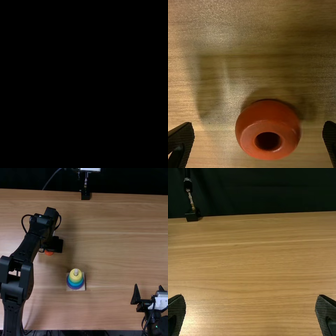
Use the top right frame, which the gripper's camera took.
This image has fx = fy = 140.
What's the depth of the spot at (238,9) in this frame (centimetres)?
The camera is 6.8 centimetres from the spot at (238,9).

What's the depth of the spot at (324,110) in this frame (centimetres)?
The camera is 9.3 centimetres from the spot at (324,110).

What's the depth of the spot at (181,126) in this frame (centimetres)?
The camera is 7.7 centimetres from the spot at (181,126).

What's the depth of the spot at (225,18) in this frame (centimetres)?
The camera is 7.0 centimetres from the spot at (225,18).

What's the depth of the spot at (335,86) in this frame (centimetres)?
The camera is 8.4 centimetres from the spot at (335,86).

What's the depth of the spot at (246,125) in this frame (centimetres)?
The camera is 8.1 centimetres from the spot at (246,125).

